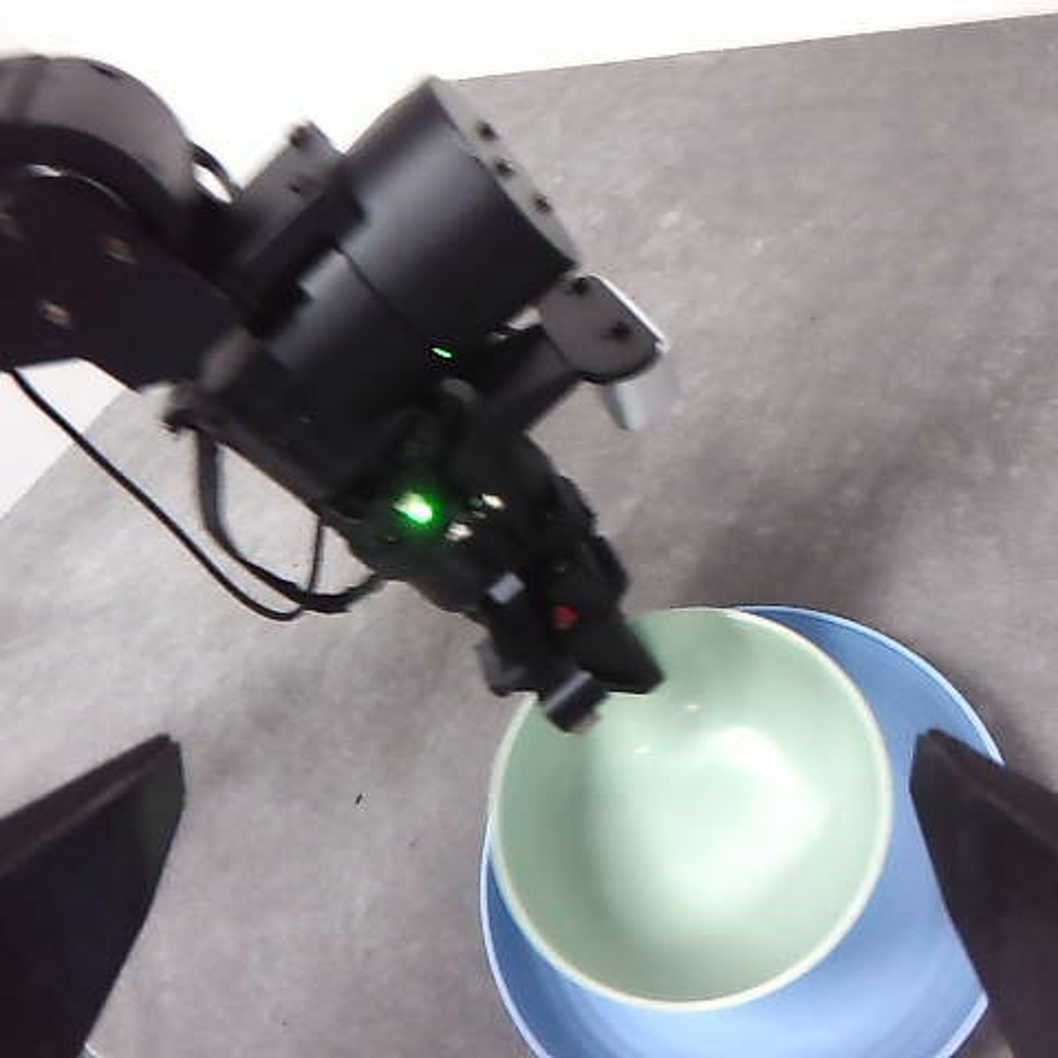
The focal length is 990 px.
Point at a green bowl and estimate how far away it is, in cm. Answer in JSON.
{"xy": [688, 849], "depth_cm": 36.8}
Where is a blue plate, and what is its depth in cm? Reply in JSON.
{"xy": [898, 992], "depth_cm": 33.1}
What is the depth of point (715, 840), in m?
0.37
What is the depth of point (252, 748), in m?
0.53
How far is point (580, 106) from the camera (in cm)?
82.8
